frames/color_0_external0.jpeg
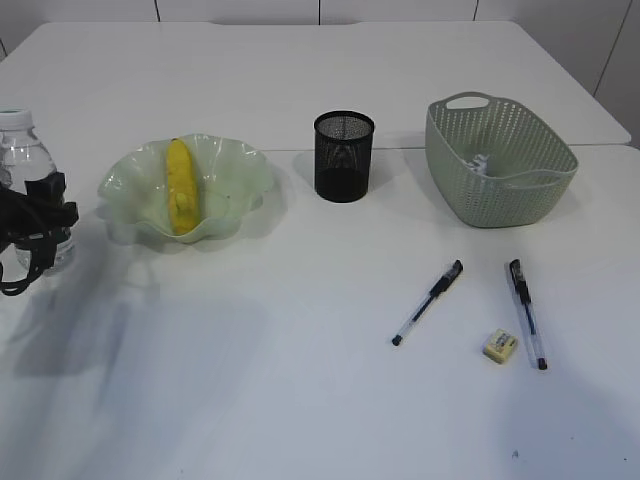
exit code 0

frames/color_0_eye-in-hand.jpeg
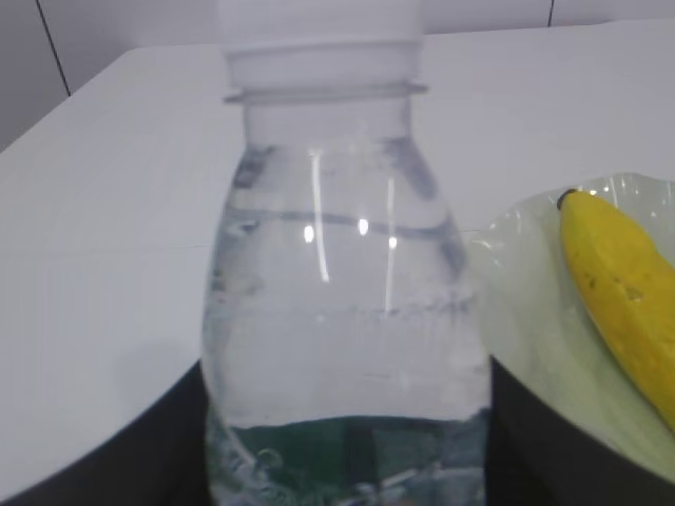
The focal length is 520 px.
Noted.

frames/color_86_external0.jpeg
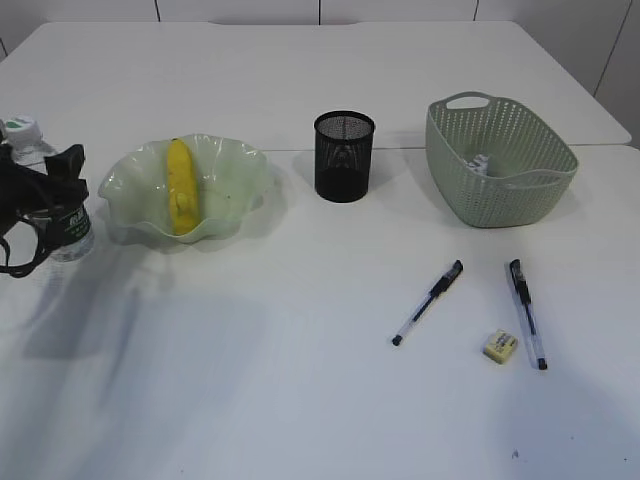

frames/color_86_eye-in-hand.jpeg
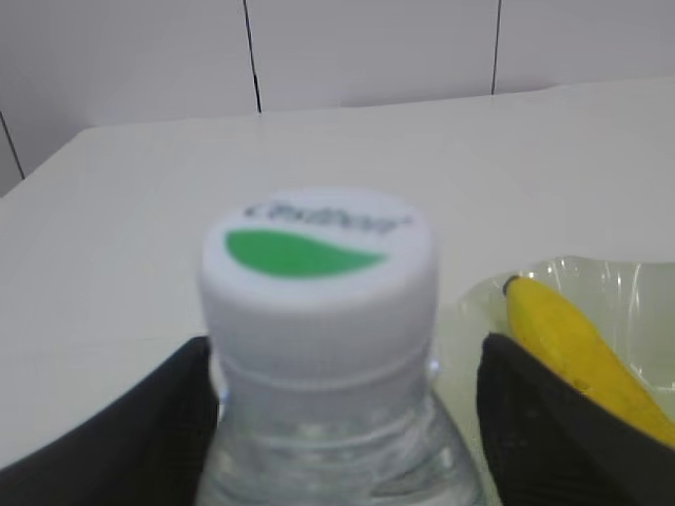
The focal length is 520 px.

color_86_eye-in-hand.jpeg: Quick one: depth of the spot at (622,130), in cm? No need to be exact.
About 62 centimeters from the camera.
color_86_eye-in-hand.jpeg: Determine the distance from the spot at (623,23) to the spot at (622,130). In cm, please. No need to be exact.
I get 28 centimeters.
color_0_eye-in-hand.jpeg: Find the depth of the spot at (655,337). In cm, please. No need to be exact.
The depth is 21 centimeters.
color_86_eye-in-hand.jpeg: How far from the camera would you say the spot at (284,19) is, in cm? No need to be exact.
I'd say 75 centimeters.
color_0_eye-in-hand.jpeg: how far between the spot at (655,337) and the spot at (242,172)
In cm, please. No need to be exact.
It comes to 32 centimeters.
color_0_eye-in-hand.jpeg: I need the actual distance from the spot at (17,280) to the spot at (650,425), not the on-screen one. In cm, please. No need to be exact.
They're about 35 centimeters apart.
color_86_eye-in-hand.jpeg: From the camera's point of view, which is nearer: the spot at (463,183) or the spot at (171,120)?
That would be the spot at (463,183).
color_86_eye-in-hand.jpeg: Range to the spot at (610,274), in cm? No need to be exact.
28 centimeters or so.
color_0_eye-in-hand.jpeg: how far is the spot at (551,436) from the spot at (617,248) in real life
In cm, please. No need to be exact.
~19 centimeters
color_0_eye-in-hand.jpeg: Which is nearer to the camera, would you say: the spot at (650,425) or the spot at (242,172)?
Going with the spot at (650,425).
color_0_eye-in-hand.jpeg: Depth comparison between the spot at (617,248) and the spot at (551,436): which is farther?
The spot at (617,248) is further.
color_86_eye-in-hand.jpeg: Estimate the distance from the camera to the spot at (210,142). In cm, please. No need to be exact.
The spot at (210,142) sits about 70 centimeters away.
